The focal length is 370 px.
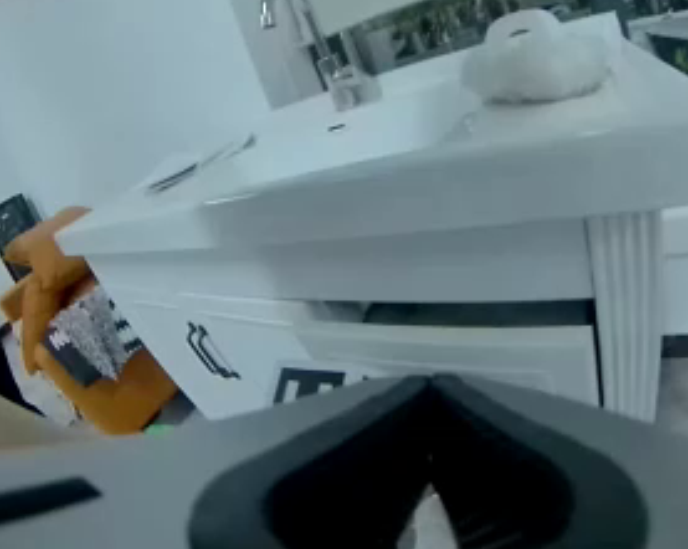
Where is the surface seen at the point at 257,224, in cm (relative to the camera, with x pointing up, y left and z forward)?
(3.9, 7.1, 30.9)

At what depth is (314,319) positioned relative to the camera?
17.10 inches

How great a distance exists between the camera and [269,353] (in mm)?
550

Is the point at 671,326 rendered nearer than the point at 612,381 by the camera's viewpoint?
No

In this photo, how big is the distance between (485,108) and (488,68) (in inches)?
1.75

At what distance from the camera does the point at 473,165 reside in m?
0.18

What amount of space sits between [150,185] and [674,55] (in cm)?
171.8

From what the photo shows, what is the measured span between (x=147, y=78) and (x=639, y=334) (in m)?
1.32

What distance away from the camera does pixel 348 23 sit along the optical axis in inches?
31.14

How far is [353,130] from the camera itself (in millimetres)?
607

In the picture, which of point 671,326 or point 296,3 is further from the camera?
point 671,326

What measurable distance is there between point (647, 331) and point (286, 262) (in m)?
0.32

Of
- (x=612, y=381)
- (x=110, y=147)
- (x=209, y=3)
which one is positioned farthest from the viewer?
(x=110, y=147)

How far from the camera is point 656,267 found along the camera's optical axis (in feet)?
0.63

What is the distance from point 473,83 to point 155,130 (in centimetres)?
114.2

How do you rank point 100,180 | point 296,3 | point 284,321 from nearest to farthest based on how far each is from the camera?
point 284,321 → point 296,3 → point 100,180

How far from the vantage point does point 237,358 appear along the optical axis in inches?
24.52

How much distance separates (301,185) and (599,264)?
0.694ft

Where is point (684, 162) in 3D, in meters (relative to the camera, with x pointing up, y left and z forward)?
(0.044, -0.154, 0.120)

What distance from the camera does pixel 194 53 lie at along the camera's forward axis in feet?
2.87

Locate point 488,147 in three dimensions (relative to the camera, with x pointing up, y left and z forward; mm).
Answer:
(63, -73, 172)

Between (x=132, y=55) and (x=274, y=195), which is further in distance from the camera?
(x=132, y=55)

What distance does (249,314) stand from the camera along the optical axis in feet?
1.65
